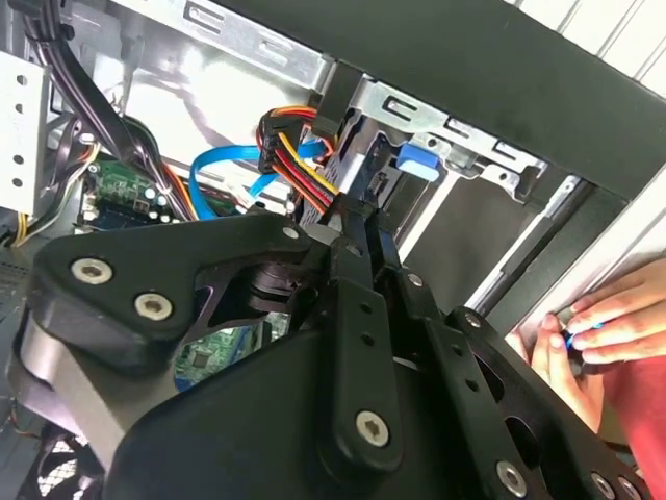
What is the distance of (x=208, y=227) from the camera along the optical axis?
98mm

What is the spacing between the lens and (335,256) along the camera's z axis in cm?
11.6

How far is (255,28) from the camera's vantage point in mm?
128

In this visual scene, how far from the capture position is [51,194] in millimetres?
321

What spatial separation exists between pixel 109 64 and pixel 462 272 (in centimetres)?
23.4

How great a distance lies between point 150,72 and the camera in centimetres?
28.9

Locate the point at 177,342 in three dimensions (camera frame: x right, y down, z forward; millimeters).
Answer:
(-26, 16, 70)

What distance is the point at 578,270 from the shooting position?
16.46 inches

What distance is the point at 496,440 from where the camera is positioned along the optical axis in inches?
2.92

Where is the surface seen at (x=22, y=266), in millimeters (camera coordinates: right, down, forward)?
(-240, 15, 316)

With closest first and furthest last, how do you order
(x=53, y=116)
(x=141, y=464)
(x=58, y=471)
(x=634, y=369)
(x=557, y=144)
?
(x=141, y=464), (x=557, y=144), (x=53, y=116), (x=58, y=471), (x=634, y=369)

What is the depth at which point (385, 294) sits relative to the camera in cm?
13.1

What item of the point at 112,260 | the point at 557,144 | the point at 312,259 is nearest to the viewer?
the point at 112,260

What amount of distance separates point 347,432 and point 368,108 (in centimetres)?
11.3

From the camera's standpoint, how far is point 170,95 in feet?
0.98

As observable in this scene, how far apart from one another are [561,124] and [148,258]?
0.14m

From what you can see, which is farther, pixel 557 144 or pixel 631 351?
pixel 631 351

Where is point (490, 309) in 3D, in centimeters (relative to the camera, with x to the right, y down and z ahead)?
(7.6, 3.0, 19.6)

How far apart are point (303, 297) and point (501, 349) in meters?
0.06

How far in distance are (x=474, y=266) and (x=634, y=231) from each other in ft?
0.90

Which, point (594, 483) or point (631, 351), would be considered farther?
point (631, 351)

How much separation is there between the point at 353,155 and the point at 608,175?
0.333ft

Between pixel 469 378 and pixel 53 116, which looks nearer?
pixel 469 378
